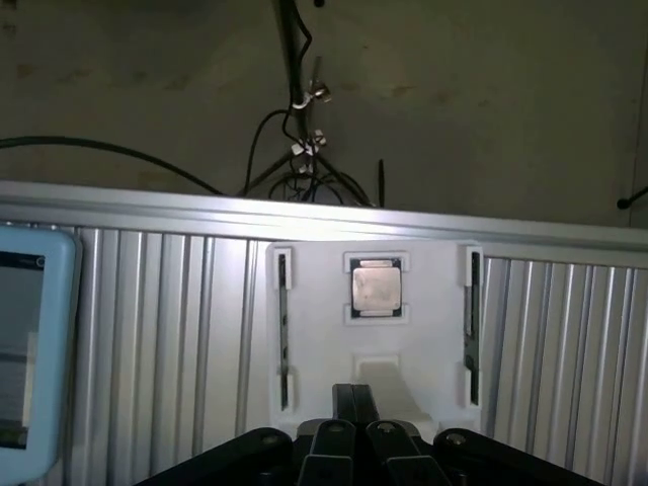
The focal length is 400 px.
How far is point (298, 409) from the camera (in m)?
0.37
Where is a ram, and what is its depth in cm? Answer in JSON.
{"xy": [284, 340], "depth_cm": 35.3}
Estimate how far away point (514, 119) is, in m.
1.24
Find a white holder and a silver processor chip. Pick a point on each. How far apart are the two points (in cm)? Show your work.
White holder: pixel (425, 334), depth ~ 36.7 cm
Silver processor chip: pixel (377, 288), depth ~ 35.1 cm
Gap in the image plane ~ 6.5 cm
Depth gap = 36.7 - 35.1 = 1.6 cm
Distance = sqrt(gap in the image plane**2 + depth gap**2) = sqrt(6.5**2 + 1.6**2) = 6.7 cm
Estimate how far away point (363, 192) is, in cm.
112.6
